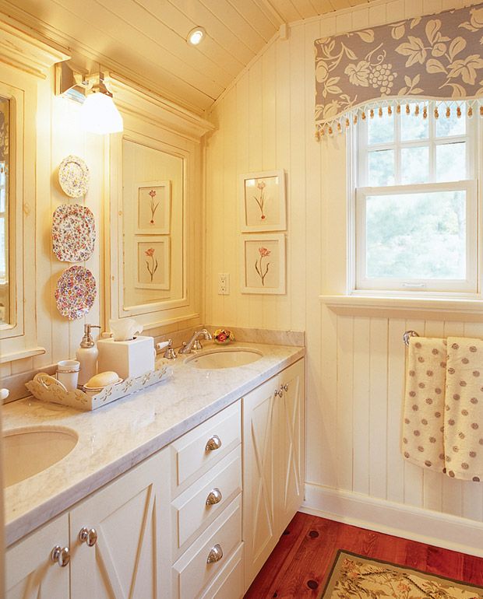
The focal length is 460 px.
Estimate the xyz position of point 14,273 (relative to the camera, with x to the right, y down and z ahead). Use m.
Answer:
(-0.73, -0.08, 1.47)

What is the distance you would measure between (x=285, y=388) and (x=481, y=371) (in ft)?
2.67

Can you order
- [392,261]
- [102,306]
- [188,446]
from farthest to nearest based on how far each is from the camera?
[392,261], [102,306], [188,446]

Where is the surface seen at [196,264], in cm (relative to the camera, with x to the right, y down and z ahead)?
(-24, -19, 250)

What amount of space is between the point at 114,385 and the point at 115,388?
0.5 inches

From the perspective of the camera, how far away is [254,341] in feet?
7.97

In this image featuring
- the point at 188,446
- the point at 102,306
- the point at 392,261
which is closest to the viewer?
the point at 188,446

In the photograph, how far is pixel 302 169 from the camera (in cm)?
228

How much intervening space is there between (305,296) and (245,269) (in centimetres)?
36

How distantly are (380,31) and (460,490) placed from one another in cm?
208

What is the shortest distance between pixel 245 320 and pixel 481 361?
1.13 m

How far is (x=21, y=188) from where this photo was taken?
148cm

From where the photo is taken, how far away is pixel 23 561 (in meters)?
0.82

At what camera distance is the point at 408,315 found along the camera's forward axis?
2.07 metres

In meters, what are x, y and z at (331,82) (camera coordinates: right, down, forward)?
(0.42, -1.03, 2.16)

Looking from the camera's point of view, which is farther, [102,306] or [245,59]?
[245,59]

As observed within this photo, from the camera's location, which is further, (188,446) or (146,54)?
(146,54)

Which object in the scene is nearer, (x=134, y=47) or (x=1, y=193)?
(x=1, y=193)

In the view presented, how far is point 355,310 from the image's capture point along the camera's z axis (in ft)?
7.14

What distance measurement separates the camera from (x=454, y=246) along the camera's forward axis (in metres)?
2.07

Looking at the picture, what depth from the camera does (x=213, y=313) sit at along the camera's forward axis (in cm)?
255

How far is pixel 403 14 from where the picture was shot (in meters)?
2.04

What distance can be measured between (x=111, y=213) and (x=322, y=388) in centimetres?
131
